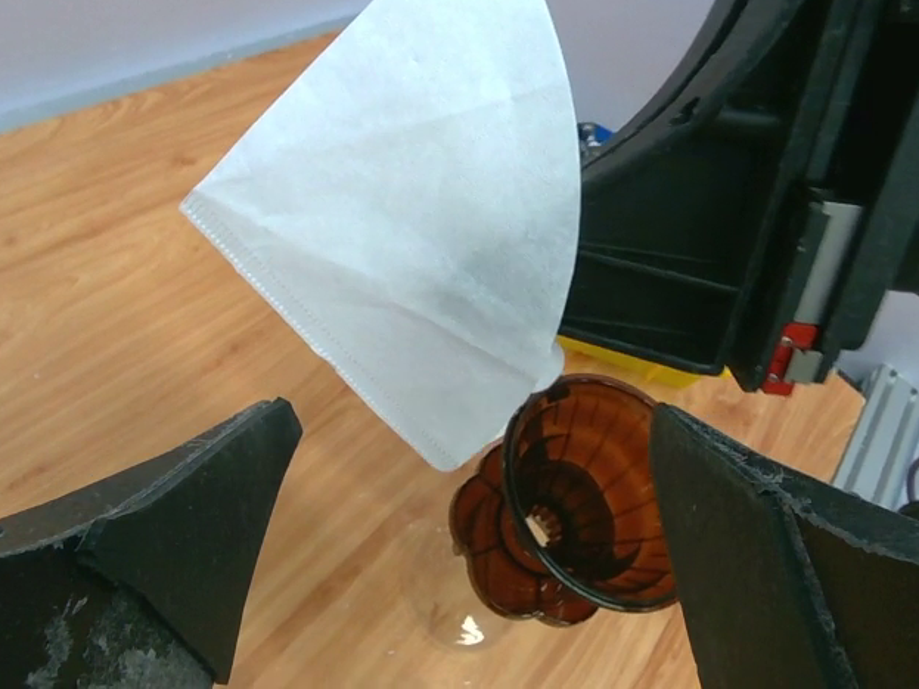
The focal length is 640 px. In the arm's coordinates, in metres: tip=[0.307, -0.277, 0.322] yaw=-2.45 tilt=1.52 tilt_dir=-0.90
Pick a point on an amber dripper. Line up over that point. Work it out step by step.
Amber dripper: at (556, 527)
Spot straight below the gripper: (314, 651)
Gap right in the picture: about 0.106 m
Gap up in the picture: about 0.045 m
Picture right, in the arm's axes = (cos(yaw), sin(yaw)) = (cos(-2.45), sin(-2.45)) = (-0.770, -0.638)
Picture up, in the arm's axes = (-sin(yaw), cos(yaw)) = (0.638, -0.770)
Move = gap right * picture right + gap up * picture up = 0.106 * (-0.770, -0.638) + 0.045 * (0.638, -0.770) = (-0.053, -0.102) m
Target = tip + move = (0.307, -0.277) + (-0.053, -0.102) = (0.254, -0.379) m
Length of the move = sqrt((-0.053)^2 + (-0.102)^2) = 0.115 m
Lined up to begin with (within 0.02 m)? 0.115 >= 0.02, so no
